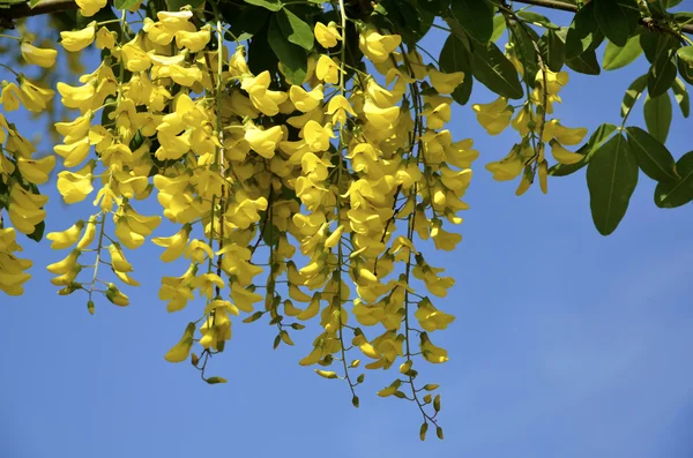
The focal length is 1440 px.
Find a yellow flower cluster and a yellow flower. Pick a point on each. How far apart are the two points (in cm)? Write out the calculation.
Yellow flower cluster: at (530, 129), depth ≈ 72.4 cm
Yellow flower: at (493, 115), depth ≈ 73.2 cm
Offset in the image plane ≈ 1.9 cm
Depth offset = 73.2 - 72.4 = 0.8 cm
Distance = sqrt(offset in the image plane^2 + depth offset^2) = sqrt(1.9^2 + 0.8^2) = 2.1 cm
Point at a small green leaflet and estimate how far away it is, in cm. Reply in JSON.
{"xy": [611, 182], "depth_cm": 76.4}
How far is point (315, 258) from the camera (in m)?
0.668
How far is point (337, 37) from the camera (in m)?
0.663
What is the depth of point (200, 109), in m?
0.646
